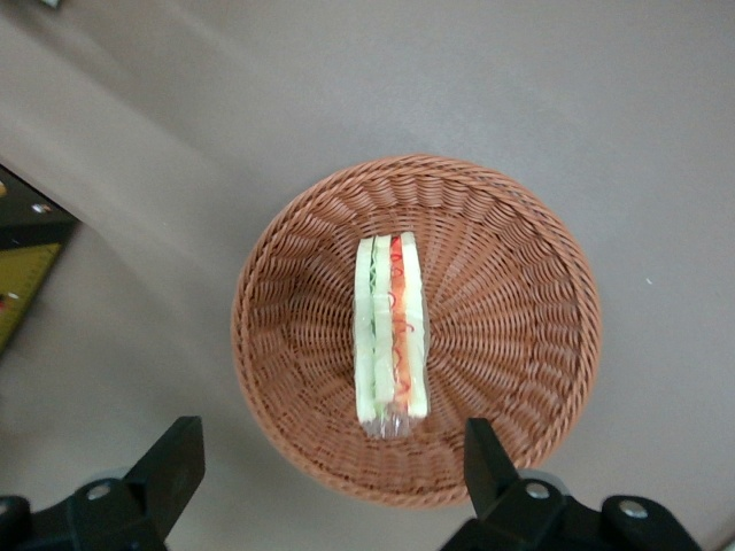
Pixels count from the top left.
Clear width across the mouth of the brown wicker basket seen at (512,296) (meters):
0.27
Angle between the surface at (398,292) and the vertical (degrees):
48
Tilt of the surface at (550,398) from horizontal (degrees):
58
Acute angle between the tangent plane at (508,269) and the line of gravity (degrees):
79
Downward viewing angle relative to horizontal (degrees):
79
